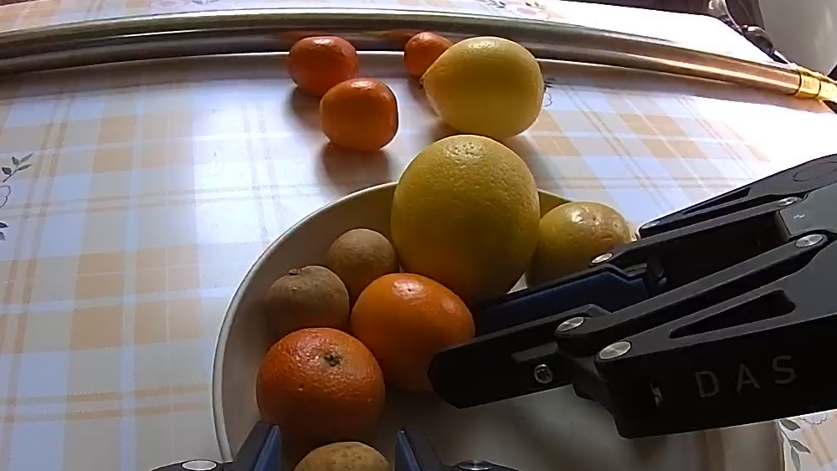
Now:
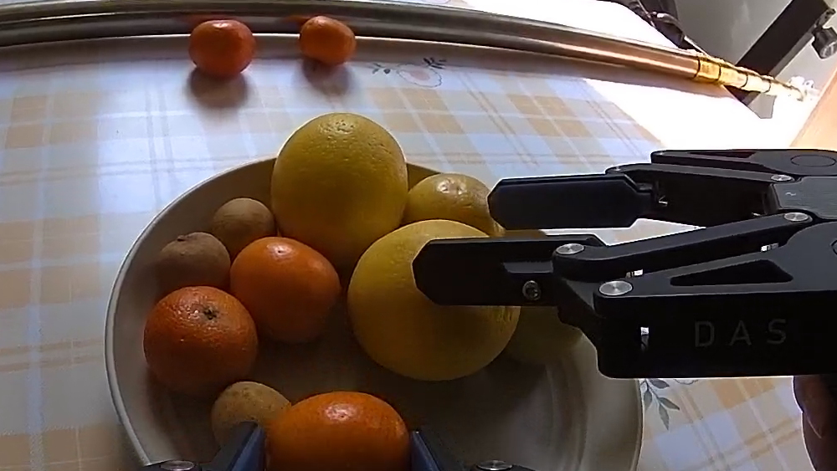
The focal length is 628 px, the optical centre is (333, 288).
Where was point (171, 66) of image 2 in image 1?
[269, 85]
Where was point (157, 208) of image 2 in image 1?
[266, 239]
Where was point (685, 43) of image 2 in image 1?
[776, 57]
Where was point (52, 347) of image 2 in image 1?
[149, 392]
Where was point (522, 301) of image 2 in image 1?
moved
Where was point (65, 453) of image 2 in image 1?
out of view
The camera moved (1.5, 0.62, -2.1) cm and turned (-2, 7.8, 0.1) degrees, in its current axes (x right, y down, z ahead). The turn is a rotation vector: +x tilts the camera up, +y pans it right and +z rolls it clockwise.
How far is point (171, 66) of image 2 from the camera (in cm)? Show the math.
Match in image 1: (269, 85)
Lens distortion: too large to triangulate
Depth: about 35.1 cm
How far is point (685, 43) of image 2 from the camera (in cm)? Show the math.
Match in image 1: (776, 57)
Lens distortion: too large to triangulate
Depth: about 89.9 cm
